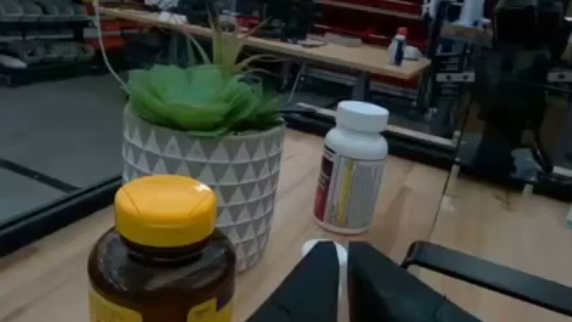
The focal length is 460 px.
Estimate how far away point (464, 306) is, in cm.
33.0
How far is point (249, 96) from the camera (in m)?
0.36
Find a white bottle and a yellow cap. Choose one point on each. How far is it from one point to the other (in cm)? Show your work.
White bottle: pixel (355, 152), depth ≈ 45.5 cm
Yellow cap: pixel (165, 202), depth ≈ 21.0 cm
Offset in the image plane ≈ 11.9 cm
Depth offset = 45.5 - 21.0 = 24.5 cm
Straight-line distance = √(offset in the image plane² + depth offset²) = √(11.9² + 24.5²) = 27.2 cm
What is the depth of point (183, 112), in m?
0.32
